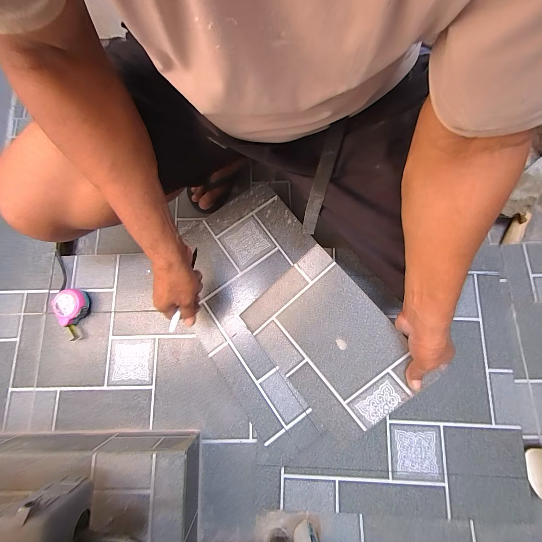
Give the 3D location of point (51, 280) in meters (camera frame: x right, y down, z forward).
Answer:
(-0.492, 0.022, 0.579)

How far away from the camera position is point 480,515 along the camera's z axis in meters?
0.470

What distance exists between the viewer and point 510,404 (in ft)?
1.632

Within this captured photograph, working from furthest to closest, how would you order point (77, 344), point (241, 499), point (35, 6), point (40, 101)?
point (77, 344)
point (241, 499)
point (40, 101)
point (35, 6)

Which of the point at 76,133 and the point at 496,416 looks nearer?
the point at 76,133

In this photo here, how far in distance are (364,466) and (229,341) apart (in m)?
0.346

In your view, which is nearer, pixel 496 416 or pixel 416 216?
pixel 416 216

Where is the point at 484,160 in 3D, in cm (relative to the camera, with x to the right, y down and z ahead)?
(21.0, -10.9, 25.4)

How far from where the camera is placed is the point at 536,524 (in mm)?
466

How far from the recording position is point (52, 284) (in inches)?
22.68

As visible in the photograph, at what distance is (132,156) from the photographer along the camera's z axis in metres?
0.315

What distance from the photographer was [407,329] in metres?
0.403

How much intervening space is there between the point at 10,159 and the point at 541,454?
0.971 m

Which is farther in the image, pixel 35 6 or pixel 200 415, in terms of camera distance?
pixel 200 415

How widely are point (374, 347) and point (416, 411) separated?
0.554ft

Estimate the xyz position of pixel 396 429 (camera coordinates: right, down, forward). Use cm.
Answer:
(24.0, 30.3, 49.5)

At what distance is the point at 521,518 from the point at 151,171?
856mm

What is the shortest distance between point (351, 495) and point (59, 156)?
2.406ft

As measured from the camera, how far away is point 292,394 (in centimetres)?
50.1

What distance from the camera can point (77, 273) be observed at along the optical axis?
57.9 centimetres

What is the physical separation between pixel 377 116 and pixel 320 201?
13.7 cm

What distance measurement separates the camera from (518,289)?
0.548m

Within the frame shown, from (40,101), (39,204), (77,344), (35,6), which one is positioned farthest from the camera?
(77,344)
